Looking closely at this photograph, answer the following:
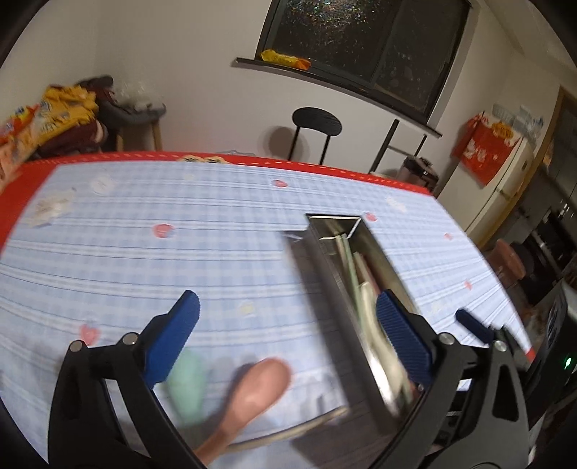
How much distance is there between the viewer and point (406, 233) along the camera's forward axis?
40.6 centimetres

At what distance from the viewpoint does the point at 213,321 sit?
193 mm

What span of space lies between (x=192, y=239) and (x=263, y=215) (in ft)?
0.368

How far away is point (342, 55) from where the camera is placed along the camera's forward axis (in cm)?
96.5

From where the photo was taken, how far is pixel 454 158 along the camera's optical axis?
4.982 feet

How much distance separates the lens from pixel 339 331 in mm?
219

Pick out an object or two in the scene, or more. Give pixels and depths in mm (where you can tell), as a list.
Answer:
- pink spoon (252, 393): 142 mm
- fridge (505, 180)
- green spoon (189, 382): 142 mm
- tray (324, 274): 245 mm

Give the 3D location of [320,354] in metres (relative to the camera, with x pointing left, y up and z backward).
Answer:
(-0.031, -0.122, -0.197)

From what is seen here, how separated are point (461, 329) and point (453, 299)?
0.203 feet

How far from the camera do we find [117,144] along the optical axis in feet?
2.169

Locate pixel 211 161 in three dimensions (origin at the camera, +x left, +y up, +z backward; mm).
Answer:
(150, 137, -401)

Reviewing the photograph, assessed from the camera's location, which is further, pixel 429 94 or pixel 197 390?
pixel 429 94

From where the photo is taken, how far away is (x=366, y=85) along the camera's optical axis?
1125mm

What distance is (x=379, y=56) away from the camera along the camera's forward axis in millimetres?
986

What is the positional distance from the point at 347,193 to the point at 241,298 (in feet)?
1.065

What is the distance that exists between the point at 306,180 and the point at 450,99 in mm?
1681

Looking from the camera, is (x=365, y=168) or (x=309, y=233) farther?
(x=365, y=168)

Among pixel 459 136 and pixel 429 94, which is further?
pixel 459 136
